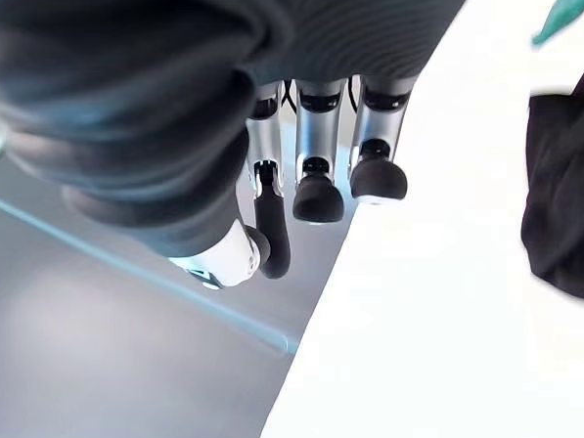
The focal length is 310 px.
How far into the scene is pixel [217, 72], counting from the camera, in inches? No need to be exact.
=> 2 in
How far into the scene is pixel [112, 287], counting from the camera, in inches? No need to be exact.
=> 25 in
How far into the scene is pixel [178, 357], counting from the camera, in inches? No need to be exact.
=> 23 in
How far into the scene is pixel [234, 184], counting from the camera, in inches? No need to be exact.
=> 3 in
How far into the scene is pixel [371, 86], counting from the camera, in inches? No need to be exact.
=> 5 in
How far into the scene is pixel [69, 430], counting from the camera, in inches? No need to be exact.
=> 21 in
